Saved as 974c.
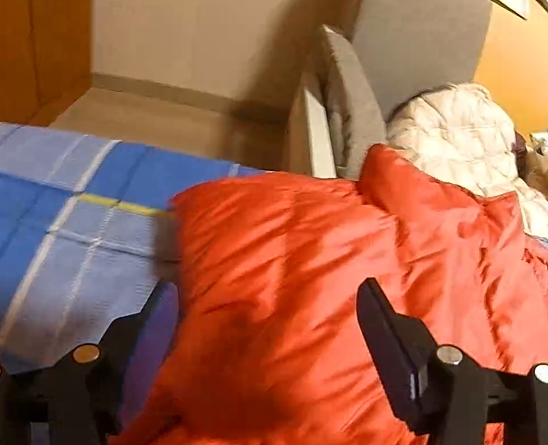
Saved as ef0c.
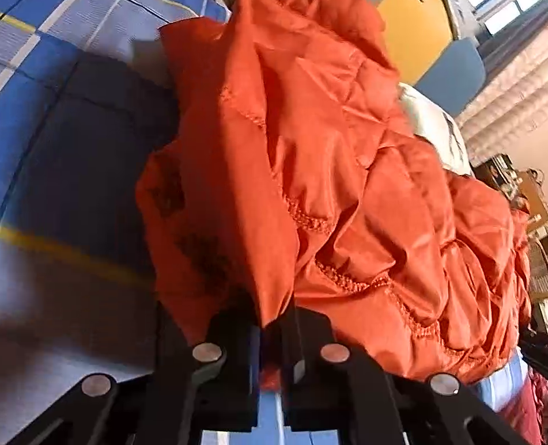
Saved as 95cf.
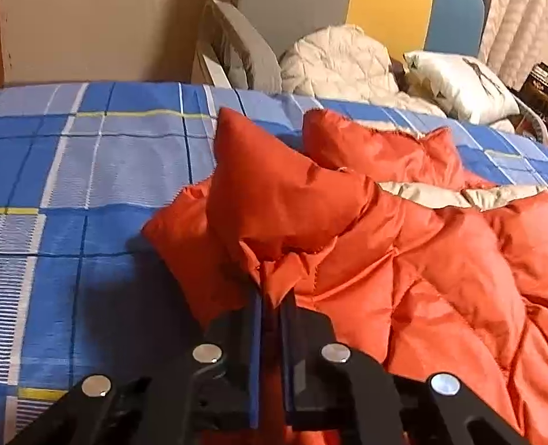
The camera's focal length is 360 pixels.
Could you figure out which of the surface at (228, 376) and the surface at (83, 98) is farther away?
surface at (83, 98)

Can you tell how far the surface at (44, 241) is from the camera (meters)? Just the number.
0.238

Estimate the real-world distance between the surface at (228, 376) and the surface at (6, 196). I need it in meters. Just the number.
0.298

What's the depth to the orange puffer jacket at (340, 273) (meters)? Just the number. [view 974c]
0.204

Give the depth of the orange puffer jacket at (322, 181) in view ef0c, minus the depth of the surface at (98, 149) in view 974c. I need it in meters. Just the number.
-0.201

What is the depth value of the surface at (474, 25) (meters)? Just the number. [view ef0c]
1.435

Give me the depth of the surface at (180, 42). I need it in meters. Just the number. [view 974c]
1.180

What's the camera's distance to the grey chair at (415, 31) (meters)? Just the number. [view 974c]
0.784

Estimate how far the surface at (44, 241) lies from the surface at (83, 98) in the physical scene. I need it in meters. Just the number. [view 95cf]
0.230

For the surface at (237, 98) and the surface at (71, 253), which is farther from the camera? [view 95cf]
surface at (237, 98)

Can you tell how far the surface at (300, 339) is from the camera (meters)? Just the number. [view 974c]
0.171

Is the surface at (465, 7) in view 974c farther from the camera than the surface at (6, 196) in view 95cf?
yes

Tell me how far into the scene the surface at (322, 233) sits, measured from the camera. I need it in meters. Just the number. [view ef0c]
0.120

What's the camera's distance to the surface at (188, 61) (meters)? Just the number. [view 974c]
1.236

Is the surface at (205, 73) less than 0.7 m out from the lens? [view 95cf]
no

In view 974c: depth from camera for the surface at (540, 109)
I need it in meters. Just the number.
0.878

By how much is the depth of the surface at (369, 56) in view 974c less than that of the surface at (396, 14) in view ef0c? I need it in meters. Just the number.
0.232

